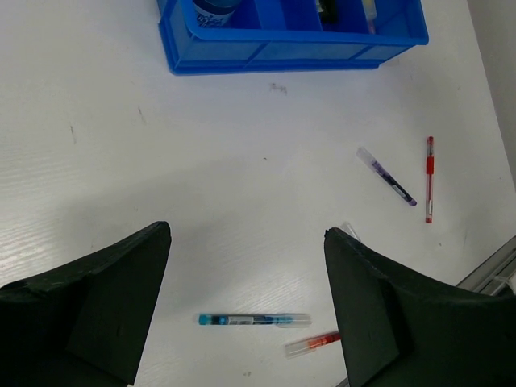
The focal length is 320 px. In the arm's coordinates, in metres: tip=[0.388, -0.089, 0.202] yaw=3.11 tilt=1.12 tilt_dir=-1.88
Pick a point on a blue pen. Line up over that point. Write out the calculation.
Blue pen: at (293, 320)
Spot straight below the gripper: (159, 239)
Error right in the image ~ 0.161 m
Error up in the image ~ -0.093 m
Image right, in the arm's axes = (cos(yaw), sin(yaw)) = (cos(3.11), sin(3.11)) = (-1.000, 0.032)
Image up, in the arm's axes = (-sin(yaw), cos(yaw)) = (-0.032, -1.000)
Move = error right * image right + error up * image up = 0.161 * (-1.000, 0.032) + (-0.093) * (-0.032, -1.000) = (-0.158, 0.098) m
Goal = tip + move = (0.388, -0.089) + (-0.158, 0.098) = (0.230, 0.009) m
Length of the move = sqrt((-0.158)**2 + 0.098**2) = 0.186 m
Lined up before the move (within 0.02 m)? 0.186 >= 0.02, so no
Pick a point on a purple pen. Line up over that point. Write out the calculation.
Purple pen: at (363, 153)
Spot straight below the gripper: (159, 239)
Error right in the image ~ 0.285 m
Error up in the image ~ 0.130 m
Image right, in the arm's axes = (cos(yaw), sin(yaw)) = (cos(3.11), sin(3.11)) = (-1.000, 0.032)
Image up, in the arm's axes = (-sin(yaw), cos(yaw)) = (-0.032, -1.000)
Move = error right * image right + error up * image up = 0.285 * (-1.000, 0.032) + 0.130 * (-0.032, -1.000) = (-0.289, -0.121) m
Goal = tip + move = (0.388, -0.089) + (-0.289, -0.121) = (0.099, -0.210) m
Length of the move = sqrt((-0.289)**2 + (-0.121)**2) = 0.313 m
Lined up before the move (within 0.02 m)? 0.313 >= 0.02, so no
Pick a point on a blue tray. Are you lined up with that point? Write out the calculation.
Blue tray: at (271, 35)
Spot straight below the gripper: (159, 239)
Error right in the image ~ 0.073 m
Error up in the image ~ 0.189 m
Image right, in the arm's axes = (cos(yaw), sin(yaw)) = (cos(3.11), sin(3.11)) = (-1.000, 0.032)
Image up, in the arm's axes = (-sin(yaw), cos(yaw)) = (-0.032, -1.000)
Move = error right * image right + error up * image up = 0.073 * (-1.000, 0.032) + 0.189 * (-0.032, -1.000) = (-0.079, -0.187) m
Goal = tip + move = (0.388, -0.089) + (-0.079, -0.187) = (0.309, -0.276) m
Length of the move = sqrt((-0.079)**2 + (-0.187)**2) = 0.203 m
Lined up (within 0.02 m)? 0.203 >= 0.02, so no
